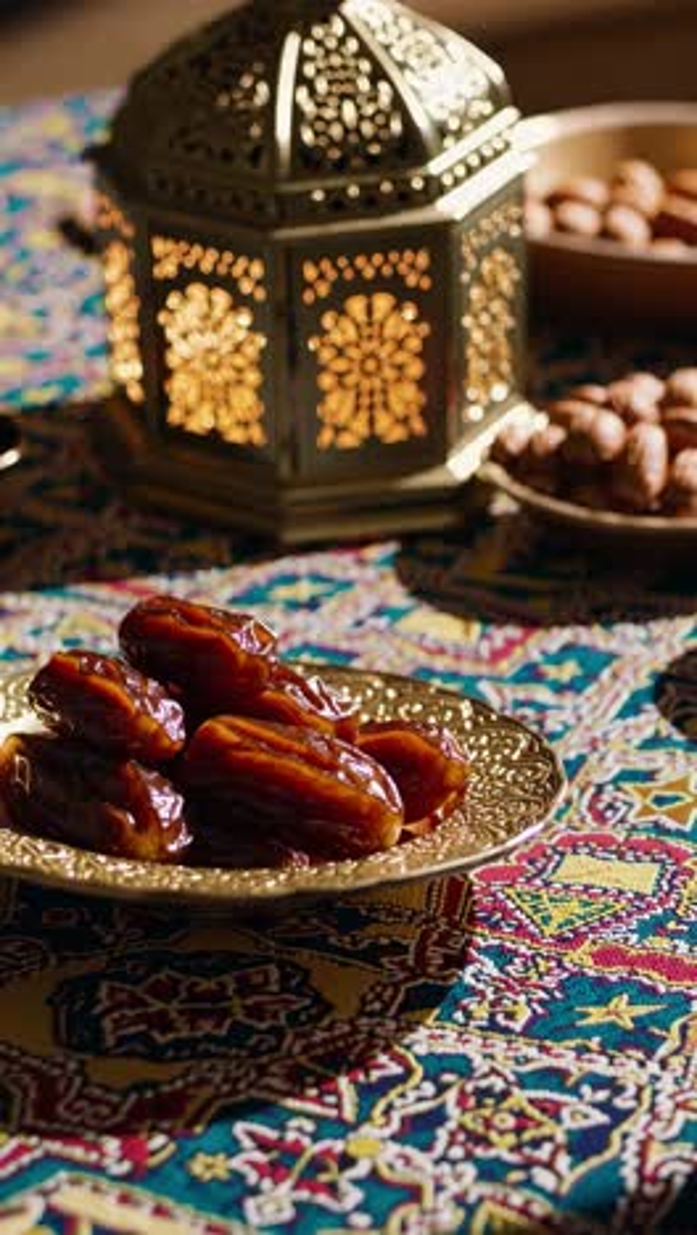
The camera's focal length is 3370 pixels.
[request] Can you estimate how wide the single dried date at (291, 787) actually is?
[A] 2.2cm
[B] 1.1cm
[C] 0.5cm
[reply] A
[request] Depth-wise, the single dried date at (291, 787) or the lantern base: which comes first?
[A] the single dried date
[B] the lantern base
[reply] A
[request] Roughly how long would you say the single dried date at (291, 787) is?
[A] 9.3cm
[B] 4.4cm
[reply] B
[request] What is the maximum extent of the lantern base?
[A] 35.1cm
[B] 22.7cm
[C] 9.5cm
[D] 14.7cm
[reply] C
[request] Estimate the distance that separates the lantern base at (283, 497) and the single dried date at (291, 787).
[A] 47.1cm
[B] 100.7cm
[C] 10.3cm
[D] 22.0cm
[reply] D
